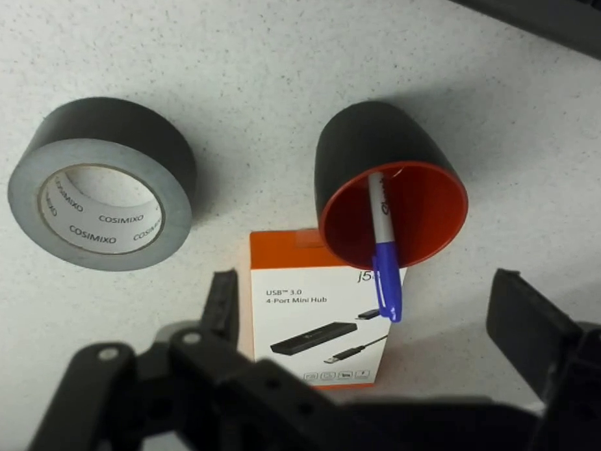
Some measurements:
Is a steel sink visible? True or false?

False.

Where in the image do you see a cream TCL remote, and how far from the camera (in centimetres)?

Not in frame.

Is a marker visible? True or false?

True.

